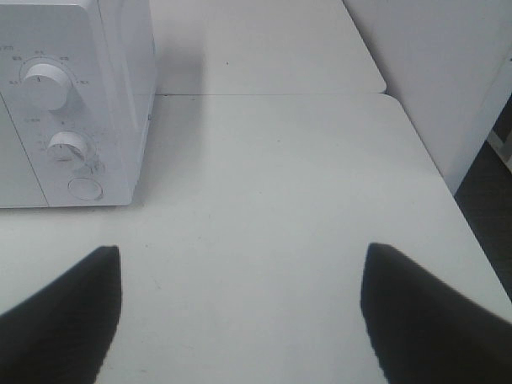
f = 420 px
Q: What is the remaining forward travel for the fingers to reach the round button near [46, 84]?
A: Roughly 0.256 metres ahead of the tips.
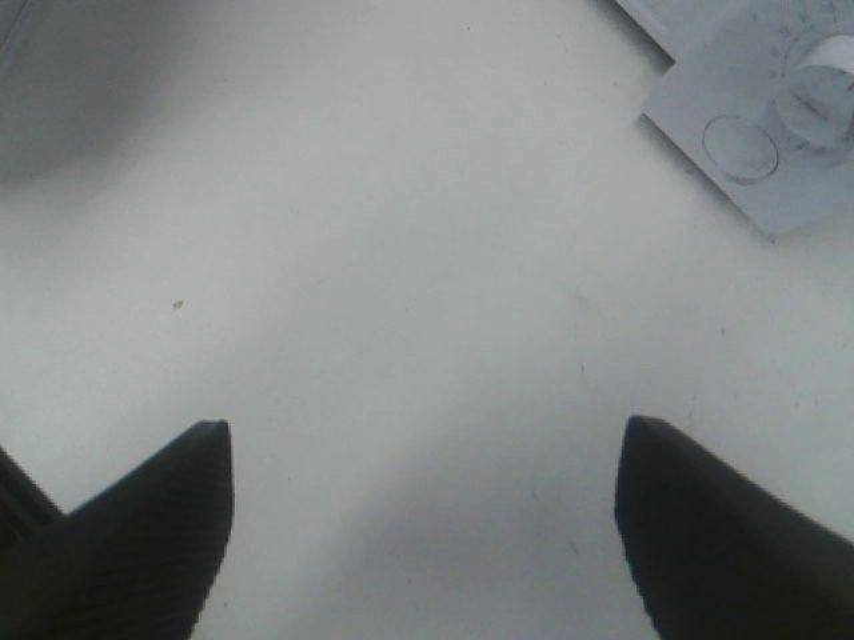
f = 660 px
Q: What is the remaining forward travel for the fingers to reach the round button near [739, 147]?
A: Roughly 0.203 metres ahead of the tips.
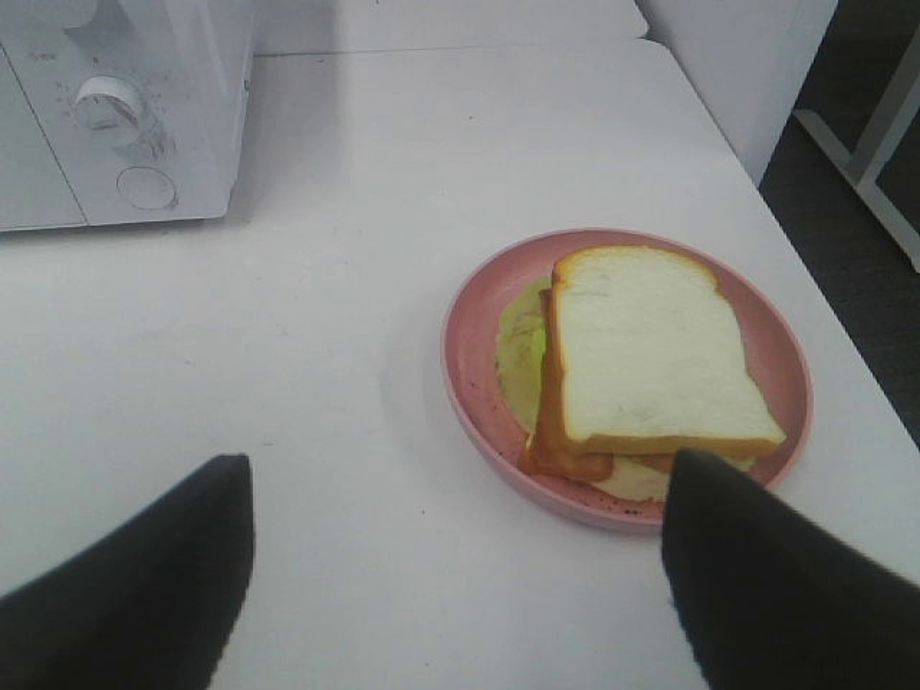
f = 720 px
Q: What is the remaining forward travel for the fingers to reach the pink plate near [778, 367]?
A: Roughly 0.280 metres ahead of the tips.
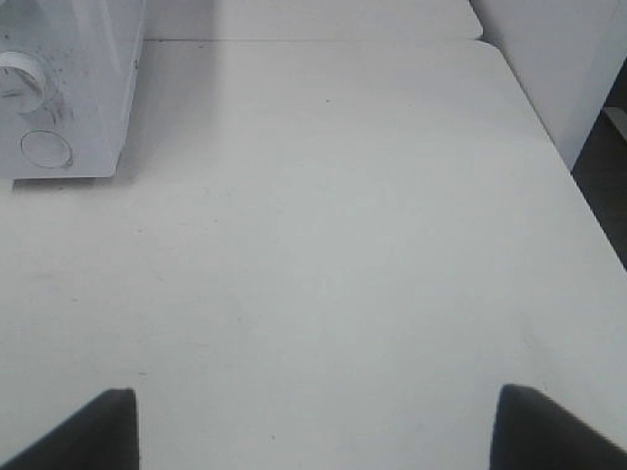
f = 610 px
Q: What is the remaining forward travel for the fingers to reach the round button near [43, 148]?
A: Roughly 0.378 metres ahead of the tips.
